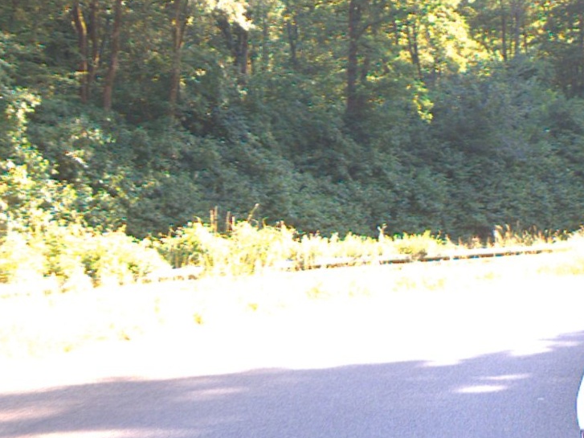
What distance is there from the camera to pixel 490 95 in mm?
56179

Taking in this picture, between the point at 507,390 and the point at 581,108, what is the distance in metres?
53.3

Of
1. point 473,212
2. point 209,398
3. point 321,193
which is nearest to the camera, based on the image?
point 209,398

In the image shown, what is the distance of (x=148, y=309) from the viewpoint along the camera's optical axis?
1756 centimetres

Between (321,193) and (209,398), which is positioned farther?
(321,193)

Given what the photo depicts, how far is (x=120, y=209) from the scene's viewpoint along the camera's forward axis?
124 feet

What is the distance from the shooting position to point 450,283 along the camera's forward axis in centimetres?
2911

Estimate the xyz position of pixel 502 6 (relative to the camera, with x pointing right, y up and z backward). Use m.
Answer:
(11.01, 10.64, -68.71)

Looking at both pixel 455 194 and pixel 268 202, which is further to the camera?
pixel 455 194

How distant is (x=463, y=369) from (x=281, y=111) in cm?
3550

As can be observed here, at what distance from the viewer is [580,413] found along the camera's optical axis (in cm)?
1147

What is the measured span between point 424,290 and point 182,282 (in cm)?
1013

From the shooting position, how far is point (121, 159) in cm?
3943

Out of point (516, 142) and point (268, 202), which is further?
point (516, 142)

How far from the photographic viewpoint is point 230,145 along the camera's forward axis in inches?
1800

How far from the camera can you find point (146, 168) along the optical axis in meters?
41.4

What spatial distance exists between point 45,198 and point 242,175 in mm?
10596

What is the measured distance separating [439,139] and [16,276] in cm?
4074

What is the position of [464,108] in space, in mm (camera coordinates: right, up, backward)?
(7209, 4407, -54734)

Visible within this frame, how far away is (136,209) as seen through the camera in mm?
38381

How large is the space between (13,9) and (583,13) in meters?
38.5

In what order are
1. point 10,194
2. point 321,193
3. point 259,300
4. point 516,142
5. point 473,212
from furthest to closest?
point 516,142, point 473,212, point 321,193, point 10,194, point 259,300

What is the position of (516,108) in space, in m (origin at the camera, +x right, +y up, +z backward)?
(9.35, 4.42, -54.81)
